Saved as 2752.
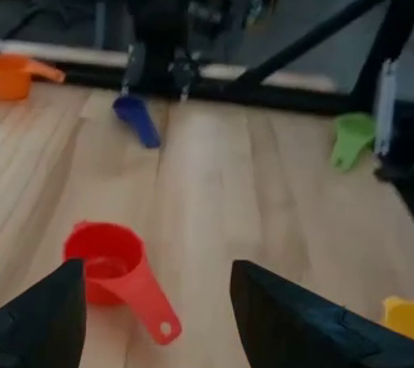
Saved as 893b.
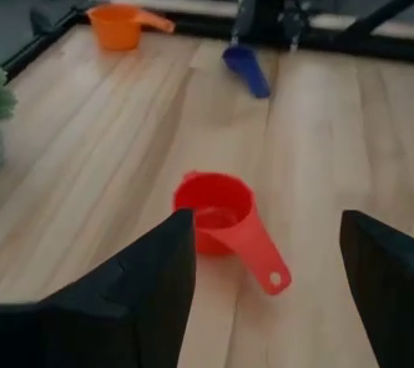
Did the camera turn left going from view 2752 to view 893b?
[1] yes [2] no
[1]
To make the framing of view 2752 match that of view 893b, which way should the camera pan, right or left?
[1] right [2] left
[2]
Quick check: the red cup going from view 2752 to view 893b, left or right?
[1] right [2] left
[1]
